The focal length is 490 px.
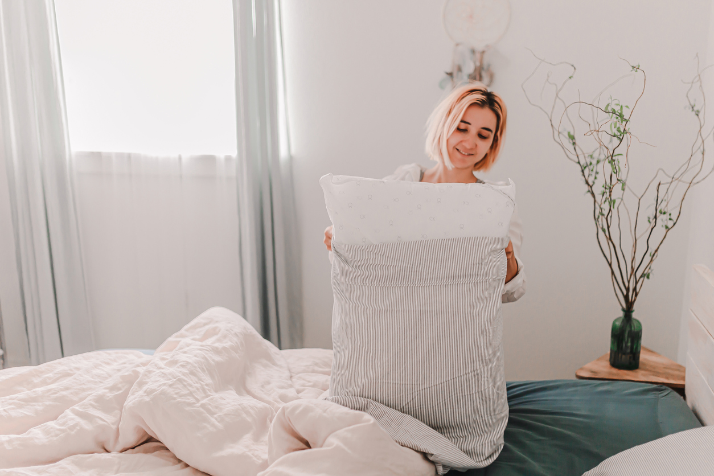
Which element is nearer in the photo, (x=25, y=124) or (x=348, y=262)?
(x=348, y=262)

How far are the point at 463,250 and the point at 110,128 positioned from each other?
2.06 meters

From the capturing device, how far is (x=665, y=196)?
6.37 ft

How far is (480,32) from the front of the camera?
6.61 ft

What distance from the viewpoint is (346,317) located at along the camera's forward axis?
0.97m

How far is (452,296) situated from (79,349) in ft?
7.21

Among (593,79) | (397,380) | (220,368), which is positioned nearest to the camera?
(397,380)

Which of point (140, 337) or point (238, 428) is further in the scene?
point (140, 337)

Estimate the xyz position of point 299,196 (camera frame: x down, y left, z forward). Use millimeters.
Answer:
(-199, 272, 2332)

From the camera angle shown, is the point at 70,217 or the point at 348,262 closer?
the point at 348,262

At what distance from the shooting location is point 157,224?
95.3 inches

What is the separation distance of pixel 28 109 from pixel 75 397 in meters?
1.71

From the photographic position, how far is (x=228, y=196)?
2363 millimetres

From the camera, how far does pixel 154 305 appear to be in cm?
248

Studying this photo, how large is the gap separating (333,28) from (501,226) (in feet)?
5.01

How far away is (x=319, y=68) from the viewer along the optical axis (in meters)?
2.21

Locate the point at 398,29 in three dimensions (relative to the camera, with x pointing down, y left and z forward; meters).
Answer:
(-0.89, -0.18, 2.11)

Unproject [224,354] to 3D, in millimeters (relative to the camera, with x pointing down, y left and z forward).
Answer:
(282, 322, 1188)

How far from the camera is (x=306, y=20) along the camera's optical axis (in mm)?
2191

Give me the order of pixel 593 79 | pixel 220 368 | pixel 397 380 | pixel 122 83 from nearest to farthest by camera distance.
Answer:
pixel 397 380 → pixel 220 368 → pixel 593 79 → pixel 122 83

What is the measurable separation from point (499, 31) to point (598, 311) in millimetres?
1252

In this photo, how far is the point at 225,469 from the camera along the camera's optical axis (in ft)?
3.01

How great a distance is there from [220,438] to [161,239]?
65.9 inches
